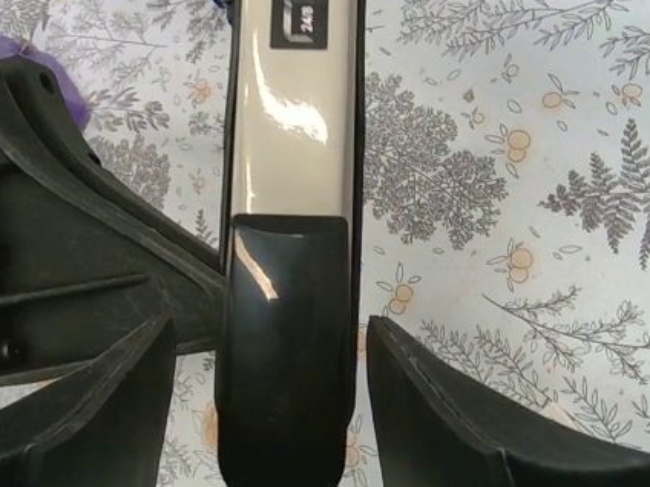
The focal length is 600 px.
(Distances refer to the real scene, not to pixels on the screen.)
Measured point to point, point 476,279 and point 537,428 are 23 centimeters apart.
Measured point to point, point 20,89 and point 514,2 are 25 centimeters apart.
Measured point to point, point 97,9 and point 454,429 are 51 centimeters apart.
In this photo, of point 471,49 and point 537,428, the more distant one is point 471,49.
